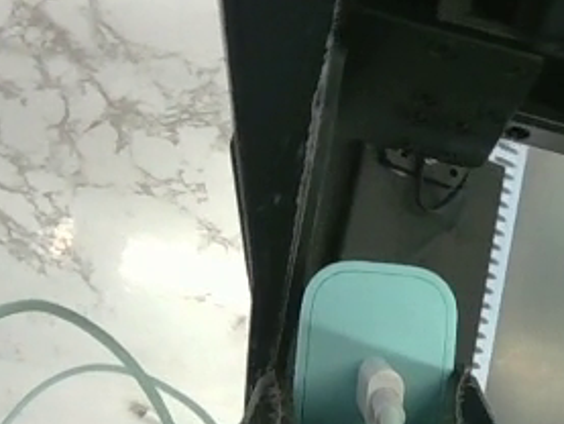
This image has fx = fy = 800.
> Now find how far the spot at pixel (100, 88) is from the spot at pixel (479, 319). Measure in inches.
11.3
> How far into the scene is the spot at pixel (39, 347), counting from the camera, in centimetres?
44.9
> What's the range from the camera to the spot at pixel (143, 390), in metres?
0.464
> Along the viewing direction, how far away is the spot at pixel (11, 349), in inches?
17.5
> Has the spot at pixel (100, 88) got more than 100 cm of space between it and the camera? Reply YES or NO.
NO
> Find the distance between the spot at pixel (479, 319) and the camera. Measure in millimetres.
547
